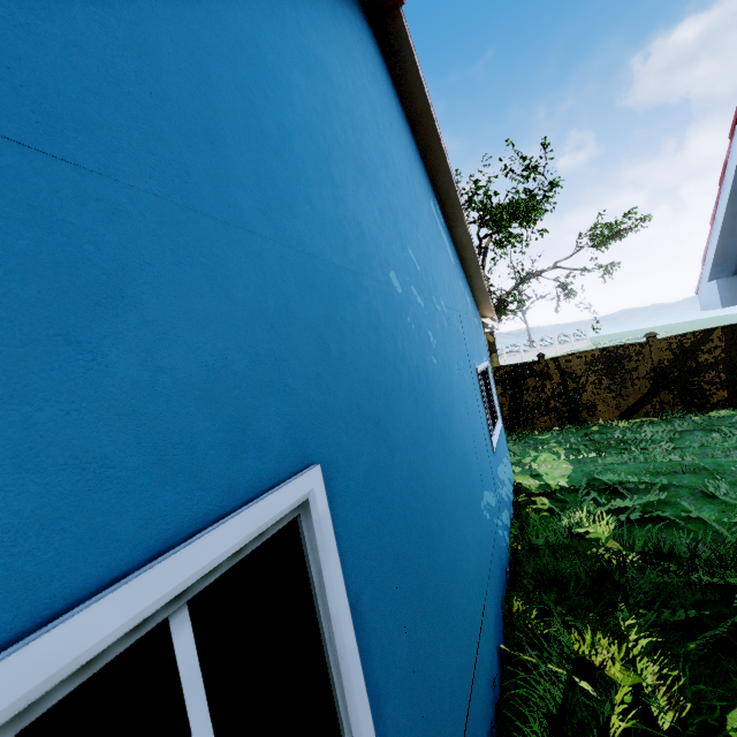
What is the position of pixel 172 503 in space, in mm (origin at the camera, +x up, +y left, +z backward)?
(-322, 468, -878)

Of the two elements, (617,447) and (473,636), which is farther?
(617,447)

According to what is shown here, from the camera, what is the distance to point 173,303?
99 centimetres

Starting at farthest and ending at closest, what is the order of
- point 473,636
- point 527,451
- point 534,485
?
point 527,451 → point 534,485 → point 473,636

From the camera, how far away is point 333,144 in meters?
2.22

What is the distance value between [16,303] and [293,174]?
1321mm

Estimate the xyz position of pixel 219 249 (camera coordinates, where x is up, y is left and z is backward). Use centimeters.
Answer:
(38, 48, -118)

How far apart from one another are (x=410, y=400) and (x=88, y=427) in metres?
2.10

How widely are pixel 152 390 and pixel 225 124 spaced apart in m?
1.02

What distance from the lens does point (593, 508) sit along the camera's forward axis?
6.51 m

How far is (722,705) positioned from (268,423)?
4.47 meters

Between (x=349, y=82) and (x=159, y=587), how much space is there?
3263 millimetres

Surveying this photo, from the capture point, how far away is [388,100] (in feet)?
12.6

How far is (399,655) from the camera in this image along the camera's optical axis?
5.81 feet

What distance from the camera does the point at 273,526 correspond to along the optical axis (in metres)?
1.18

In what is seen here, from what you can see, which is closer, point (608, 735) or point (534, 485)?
point (608, 735)

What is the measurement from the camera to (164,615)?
2.68 feet

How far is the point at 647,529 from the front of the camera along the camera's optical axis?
5.69 m

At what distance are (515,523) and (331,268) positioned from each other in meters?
6.20

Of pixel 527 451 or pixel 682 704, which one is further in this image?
pixel 527 451

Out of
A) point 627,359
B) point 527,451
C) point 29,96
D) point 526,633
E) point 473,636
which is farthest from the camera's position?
point 627,359

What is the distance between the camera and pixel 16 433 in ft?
2.11

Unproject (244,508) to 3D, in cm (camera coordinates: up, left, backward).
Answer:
(-40, 36, -106)
